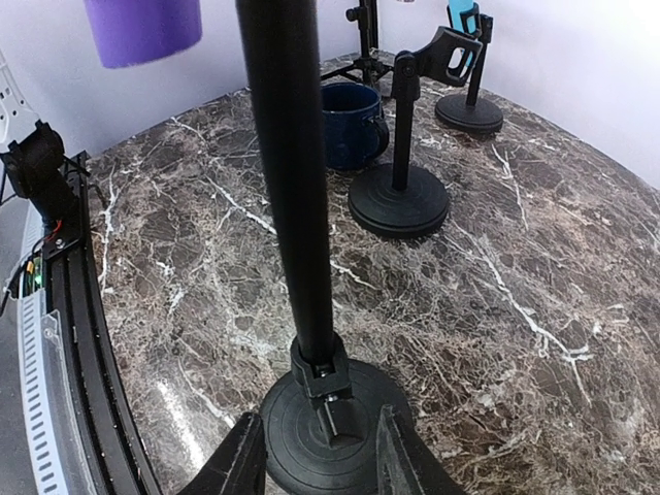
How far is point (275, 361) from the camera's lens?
0.28m

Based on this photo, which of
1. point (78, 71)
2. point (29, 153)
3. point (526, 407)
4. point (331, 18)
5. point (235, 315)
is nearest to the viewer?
point (526, 407)

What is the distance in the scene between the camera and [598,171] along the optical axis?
0.40m

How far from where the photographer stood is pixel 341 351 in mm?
114

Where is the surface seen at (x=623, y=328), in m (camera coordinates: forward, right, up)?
(0.246, 0.290, -0.077)

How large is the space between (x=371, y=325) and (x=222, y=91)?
61.6cm

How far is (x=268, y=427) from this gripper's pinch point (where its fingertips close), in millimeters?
162

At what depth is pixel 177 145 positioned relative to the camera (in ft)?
1.75

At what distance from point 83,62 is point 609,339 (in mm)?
846

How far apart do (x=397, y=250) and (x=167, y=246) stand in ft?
0.82

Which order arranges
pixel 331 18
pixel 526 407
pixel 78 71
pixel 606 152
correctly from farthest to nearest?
pixel 331 18
pixel 78 71
pixel 606 152
pixel 526 407

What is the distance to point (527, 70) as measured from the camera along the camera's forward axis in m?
0.50

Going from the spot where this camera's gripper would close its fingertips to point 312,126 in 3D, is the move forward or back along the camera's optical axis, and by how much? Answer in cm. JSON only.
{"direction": "back", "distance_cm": 3.7}

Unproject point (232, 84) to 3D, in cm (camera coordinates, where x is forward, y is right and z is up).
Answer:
(68.8, -18.8, 35.2)

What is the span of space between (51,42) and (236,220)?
0.50 metres

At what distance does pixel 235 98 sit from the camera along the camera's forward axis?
0.63 m

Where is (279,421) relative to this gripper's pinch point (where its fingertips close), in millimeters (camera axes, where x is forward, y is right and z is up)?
(138, -29, -72)

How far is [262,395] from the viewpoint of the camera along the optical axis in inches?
10.10

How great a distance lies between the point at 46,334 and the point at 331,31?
2.697 ft

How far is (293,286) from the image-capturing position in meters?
0.09

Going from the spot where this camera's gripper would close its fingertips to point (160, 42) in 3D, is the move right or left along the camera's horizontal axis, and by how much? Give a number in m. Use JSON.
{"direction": "left", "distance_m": 0.032}

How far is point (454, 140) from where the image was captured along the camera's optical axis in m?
0.46

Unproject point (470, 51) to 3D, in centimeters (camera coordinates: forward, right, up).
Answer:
(24.0, 12.3, 16.1)

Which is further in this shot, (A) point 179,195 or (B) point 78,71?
(B) point 78,71

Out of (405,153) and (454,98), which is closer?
(405,153)

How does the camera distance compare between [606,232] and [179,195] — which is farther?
[179,195]

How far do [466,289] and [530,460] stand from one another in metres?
0.16
